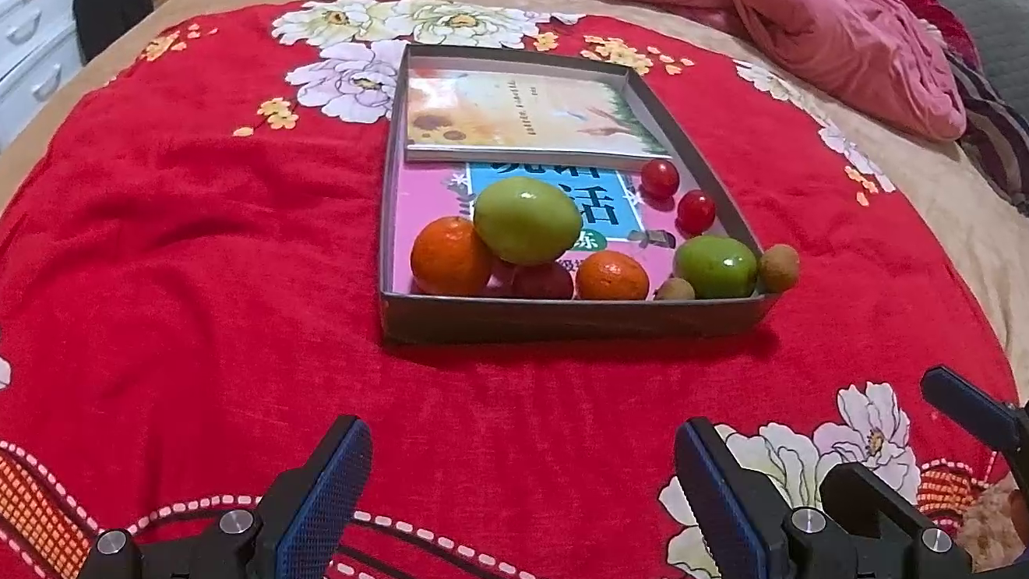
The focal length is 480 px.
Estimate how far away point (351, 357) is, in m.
0.214
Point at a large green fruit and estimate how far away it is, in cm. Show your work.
Pixel: (526, 220)
Endpoints: (494, 182), (558, 256)
Size in the image = sqrt((558 - 494)**2 + (256 - 182)**2) = 98 px
True size ~ 4.5 cm
Distance = focal length * true size / size in the image = 480 * 4.5 / 98 = 22.0 cm
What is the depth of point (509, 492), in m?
0.194
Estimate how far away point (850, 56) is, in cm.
58.7
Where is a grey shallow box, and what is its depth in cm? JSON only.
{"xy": [418, 319], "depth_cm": 21.8}
